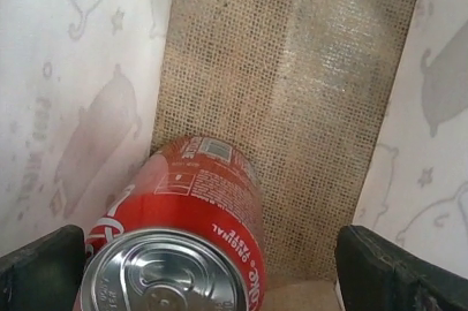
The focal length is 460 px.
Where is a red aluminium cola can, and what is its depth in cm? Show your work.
Pixel: (174, 283)
Edges: (88, 255), (262, 255)
Span in the image = 262 - 88 = 174 px
Physical span ~ 5.6 cm
Distance from the camera = focal length * physical span / span in the image = 460 * 5.6 / 174 = 14.8 cm
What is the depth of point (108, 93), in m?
0.19
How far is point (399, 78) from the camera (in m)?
0.23
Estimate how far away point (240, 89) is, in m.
0.23
